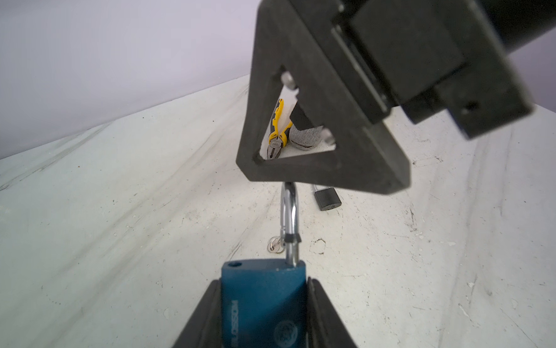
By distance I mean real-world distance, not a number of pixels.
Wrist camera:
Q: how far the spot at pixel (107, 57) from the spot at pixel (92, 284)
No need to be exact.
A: Just about 40 centimeters.
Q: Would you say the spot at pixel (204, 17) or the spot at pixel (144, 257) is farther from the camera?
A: The spot at pixel (204, 17) is further away.
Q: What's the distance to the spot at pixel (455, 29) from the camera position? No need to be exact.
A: Its depth is about 5 centimeters.
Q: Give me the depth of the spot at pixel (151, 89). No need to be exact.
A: Somewhere near 49 centimeters.
